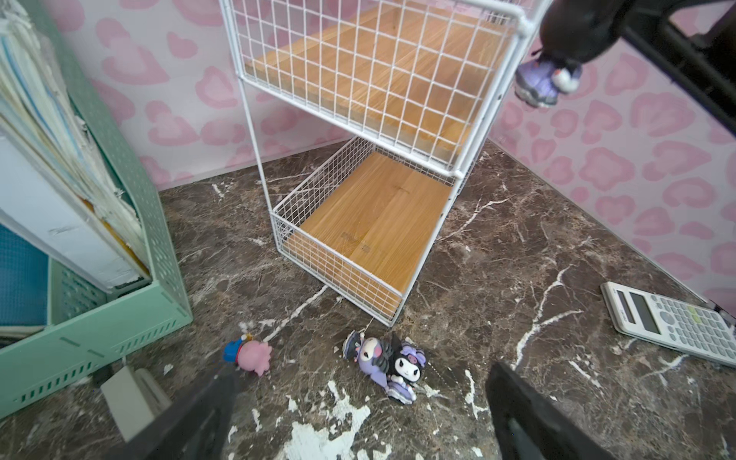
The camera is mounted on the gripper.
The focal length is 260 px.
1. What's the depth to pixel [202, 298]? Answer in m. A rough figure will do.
0.34 m
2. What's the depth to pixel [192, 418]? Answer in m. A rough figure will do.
0.07 m
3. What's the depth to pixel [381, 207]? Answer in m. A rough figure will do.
0.46 m
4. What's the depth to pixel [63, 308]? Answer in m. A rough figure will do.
0.25 m
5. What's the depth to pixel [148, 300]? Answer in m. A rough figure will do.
0.26 m
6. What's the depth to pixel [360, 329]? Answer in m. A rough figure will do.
0.34 m
